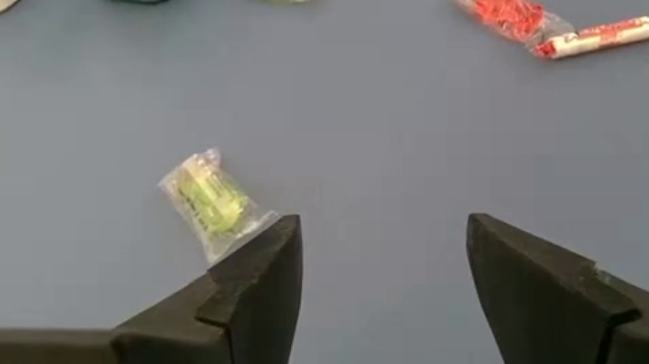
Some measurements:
The green sweet at pixel (208, 197) — how far ahead of the fingertips along the approach axis, in cm? ~10.4 centimetres
The green sweet at pixel (208, 197) sits on which side of the fingers, left or right? left
